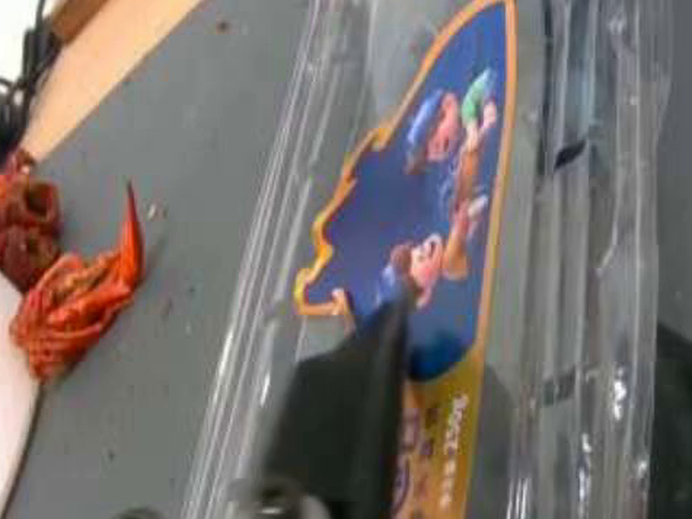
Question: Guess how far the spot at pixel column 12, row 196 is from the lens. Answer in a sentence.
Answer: The camera is 425 mm from the spot at pixel column 12, row 196.

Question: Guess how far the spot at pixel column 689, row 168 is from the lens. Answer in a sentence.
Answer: The camera is 143 mm from the spot at pixel column 689, row 168.

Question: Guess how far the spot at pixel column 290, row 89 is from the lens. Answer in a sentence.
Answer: The camera is 302 mm from the spot at pixel column 290, row 89.

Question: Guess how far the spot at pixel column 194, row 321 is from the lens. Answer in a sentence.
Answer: The camera is 270 mm from the spot at pixel column 194, row 321.

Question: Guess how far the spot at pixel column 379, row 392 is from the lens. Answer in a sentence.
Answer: The camera is 100 mm from the spot at pixel column 379, row 392.

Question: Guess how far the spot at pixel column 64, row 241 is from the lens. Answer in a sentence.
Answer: The camera is 417 mm from the spot at pixel column 64, row 241.

